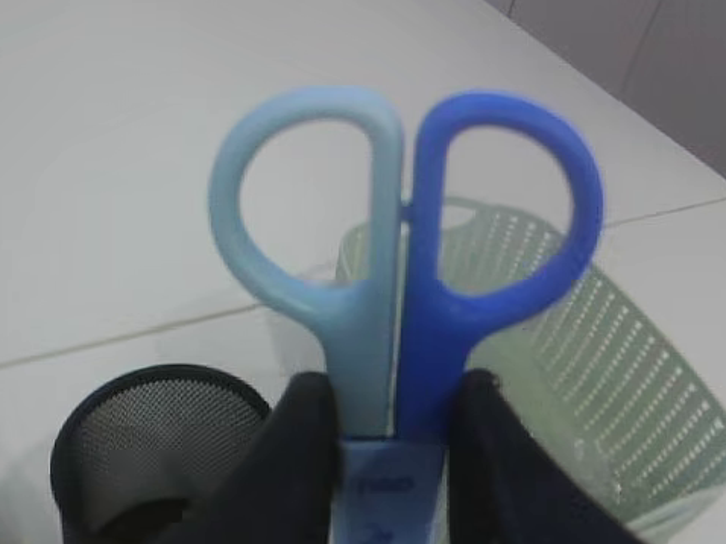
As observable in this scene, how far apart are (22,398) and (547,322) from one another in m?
0.309

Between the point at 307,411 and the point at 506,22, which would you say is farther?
the point at 506,22

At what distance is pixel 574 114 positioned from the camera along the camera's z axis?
0.803 m

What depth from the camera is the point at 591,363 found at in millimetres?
449

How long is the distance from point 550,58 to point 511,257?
511mm

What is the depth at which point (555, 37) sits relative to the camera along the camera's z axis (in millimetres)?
1300

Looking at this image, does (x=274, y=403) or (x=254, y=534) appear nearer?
(x=254, y=534)

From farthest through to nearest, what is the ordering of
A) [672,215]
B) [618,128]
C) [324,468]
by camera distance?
1. [618,128]
2. [672,215]
3. [324,468]

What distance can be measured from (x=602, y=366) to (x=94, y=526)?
28.3 centimetres

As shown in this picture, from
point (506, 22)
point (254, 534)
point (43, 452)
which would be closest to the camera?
point (254, 534)

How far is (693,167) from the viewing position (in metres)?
0.763

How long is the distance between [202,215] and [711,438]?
36.4cm

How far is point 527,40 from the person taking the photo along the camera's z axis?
936 millimetres

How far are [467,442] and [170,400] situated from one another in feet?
0.790

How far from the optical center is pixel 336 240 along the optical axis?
0.561 m

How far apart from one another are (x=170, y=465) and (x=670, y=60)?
1.309 m

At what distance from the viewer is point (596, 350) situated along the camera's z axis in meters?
0.446

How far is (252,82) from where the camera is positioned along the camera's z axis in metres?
0.718

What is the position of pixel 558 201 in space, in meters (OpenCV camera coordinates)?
(0.175, -0.063, 0.663)

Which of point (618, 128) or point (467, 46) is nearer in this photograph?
point (618, 128)

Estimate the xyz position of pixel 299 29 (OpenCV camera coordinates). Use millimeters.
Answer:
(-71, -273, 829)

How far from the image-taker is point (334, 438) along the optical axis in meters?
0.109

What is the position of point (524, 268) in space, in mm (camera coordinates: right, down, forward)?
(104, -3, 480)
